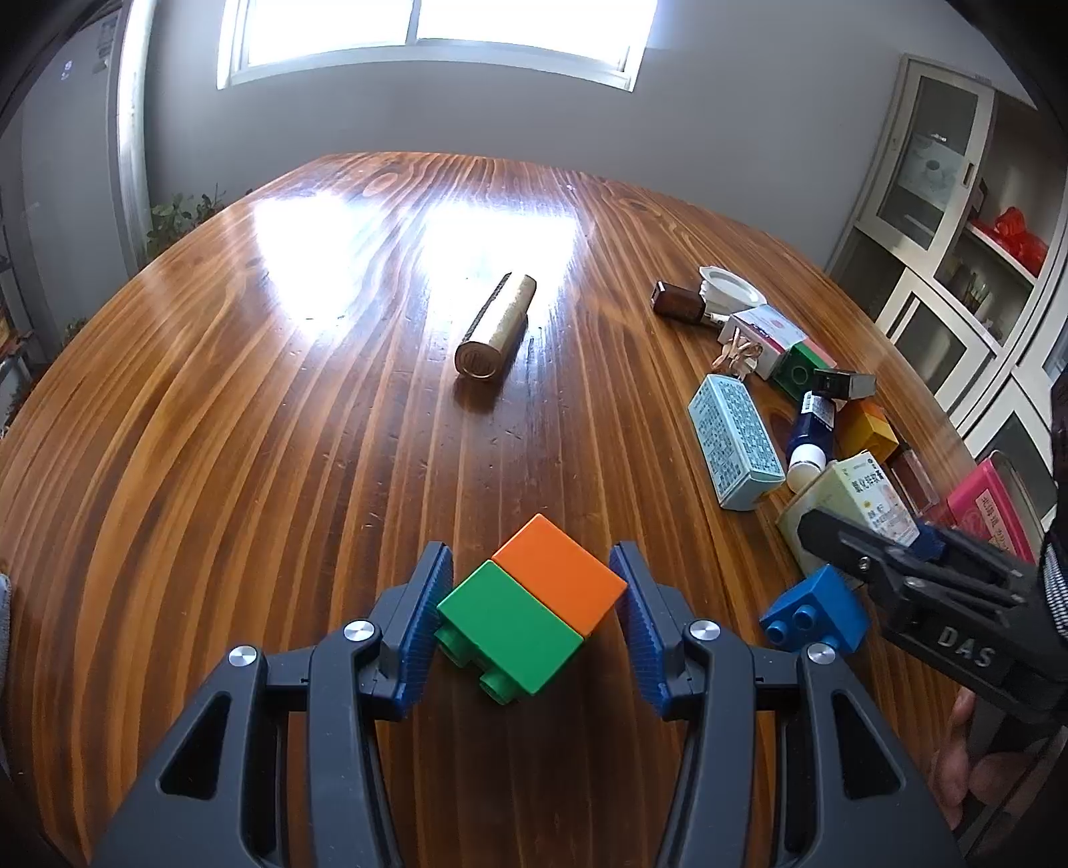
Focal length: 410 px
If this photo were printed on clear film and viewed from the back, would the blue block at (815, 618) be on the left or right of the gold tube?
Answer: Left
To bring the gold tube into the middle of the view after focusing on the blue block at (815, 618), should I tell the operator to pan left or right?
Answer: Left
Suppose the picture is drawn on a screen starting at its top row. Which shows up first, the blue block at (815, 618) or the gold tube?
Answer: The gold tube
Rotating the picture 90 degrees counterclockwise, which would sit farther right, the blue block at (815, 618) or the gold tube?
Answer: The blue block
